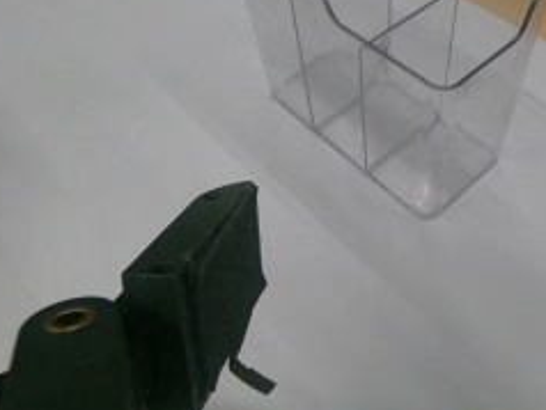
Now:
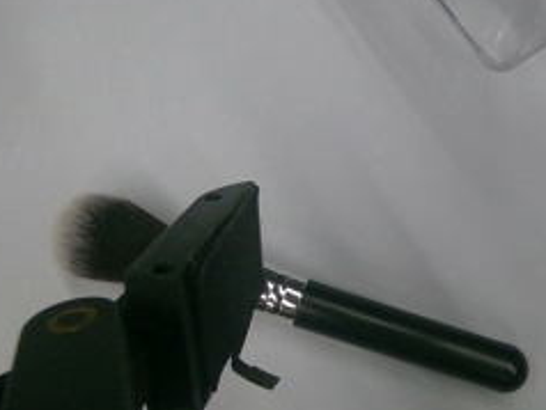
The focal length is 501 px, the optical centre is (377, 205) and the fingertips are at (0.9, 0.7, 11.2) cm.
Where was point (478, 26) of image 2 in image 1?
[405, 189]
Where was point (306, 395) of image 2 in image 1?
out of view
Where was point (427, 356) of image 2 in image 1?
out of view
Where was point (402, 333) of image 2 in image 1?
out of view
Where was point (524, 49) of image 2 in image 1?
[442, 198]
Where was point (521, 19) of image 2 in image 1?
[432, 176]
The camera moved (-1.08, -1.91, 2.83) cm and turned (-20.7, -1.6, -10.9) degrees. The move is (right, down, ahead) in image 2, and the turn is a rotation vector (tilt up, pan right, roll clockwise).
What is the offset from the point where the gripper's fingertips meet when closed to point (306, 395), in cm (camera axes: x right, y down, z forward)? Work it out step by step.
Match in image 1: out of view, so can't triangulate
Estimated depth: about 17.2 cm
Right of the camera = (x - centre x) * depth / focal length = (306 - 377) * 17.2 / 501 = -2.4 cm
Down from the camera = (y - centre y) * depth / focal length = (395 - 205) * 17.2 / 501 = 6.5 cm
Offset = (right, down, depth) - fingertips = (-2.4, 6.5, 17.2) - (0.9, 0.7, 11.2) = (-3.3, 5.8, 6.0) cm
Between the fingers? no
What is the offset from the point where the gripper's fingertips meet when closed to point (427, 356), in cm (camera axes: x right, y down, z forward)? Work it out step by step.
Match in image 1: out of view, so can't triangulate
Estimated depth: about 16.0 cm
Right of the camera = (x - centre x) * depth / focal length = (427 - 377) * 16.0 / 501 = 1.6 cm
Down from the camera = (y - centre y) * depth / focal length = (356 - 205) * 16.0 / 501 = 4.8 cm
Offset = (right, down, depth) - fingertips = (1.6, 4.8, 16.0) - (0.9, 0.7, 11.2) = (0.7, 4.1, 4.8) cm
Between the fingers? no
